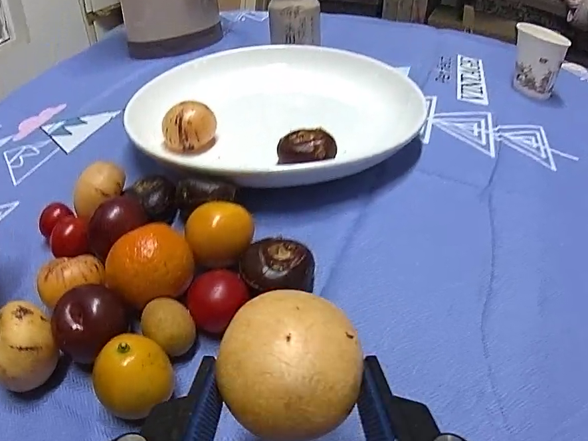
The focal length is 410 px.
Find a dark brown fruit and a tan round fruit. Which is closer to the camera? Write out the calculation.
Dark brown fruit: pixel (274, 263), depth ~ 20.7 cm
Tan round fruit: pixel (288, 356), depth ~ 10.1 cm
Compare the depths: 10.1 < 20.7
Answer: tan round fruit
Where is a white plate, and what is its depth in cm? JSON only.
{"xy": [262, 91], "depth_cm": 38.7}
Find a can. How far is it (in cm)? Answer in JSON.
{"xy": [292, 8], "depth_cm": 41.7}
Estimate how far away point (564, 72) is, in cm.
47.5
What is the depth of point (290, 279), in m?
0.204
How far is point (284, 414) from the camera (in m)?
0.097
